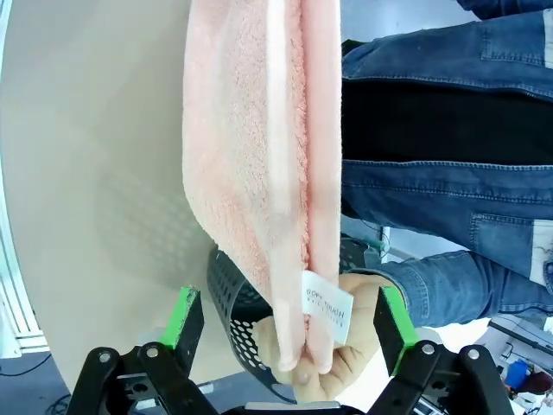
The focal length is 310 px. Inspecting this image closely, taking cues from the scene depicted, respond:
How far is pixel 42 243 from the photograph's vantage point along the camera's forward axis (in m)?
0.42

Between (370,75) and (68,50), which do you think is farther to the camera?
(370,75)

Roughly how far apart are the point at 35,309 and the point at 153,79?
1.495ft

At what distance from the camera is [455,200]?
0.41 m

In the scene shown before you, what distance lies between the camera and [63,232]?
43.3 centimetres

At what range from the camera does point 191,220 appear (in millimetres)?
536

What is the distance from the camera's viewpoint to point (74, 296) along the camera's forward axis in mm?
458

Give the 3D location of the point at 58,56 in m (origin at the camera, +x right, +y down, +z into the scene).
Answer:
(-0.350, -0.250, 0.369)

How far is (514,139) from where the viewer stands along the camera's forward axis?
31.4 cm

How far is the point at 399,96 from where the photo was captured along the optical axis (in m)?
0.46

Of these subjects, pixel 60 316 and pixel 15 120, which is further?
pixel 60 316

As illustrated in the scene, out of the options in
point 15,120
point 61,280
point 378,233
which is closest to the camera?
point 15,120

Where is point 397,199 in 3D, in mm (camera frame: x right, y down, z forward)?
(203, -23, 505)

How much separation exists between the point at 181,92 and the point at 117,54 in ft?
0.43

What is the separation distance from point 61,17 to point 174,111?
272 millimetres

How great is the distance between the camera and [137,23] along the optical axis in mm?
418

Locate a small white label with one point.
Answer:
[327,311]

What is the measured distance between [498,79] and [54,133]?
25.58 inches
